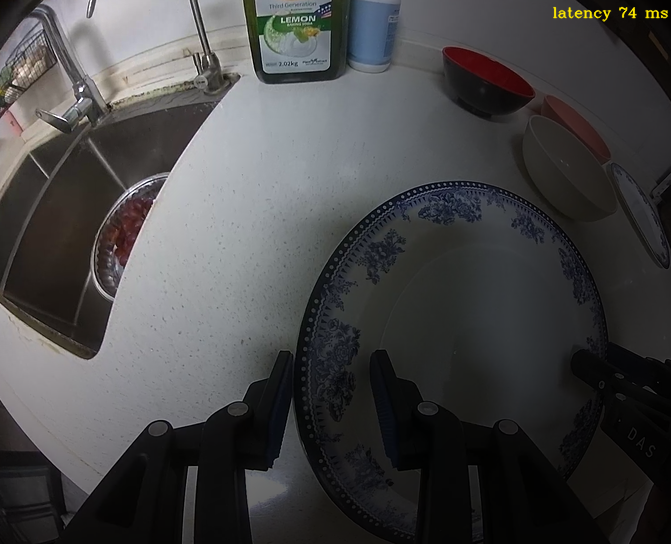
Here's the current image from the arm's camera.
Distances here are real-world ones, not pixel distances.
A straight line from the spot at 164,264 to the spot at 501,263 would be 0.227 m long.
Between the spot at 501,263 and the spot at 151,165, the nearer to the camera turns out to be the spot at 501,263.
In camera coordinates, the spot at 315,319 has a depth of 0.119 m.
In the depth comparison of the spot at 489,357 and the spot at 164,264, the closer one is the spot at 489,357.
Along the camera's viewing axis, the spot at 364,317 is 0.128 m out.
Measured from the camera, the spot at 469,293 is 0.147 m away.
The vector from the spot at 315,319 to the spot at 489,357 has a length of 0.105 m.
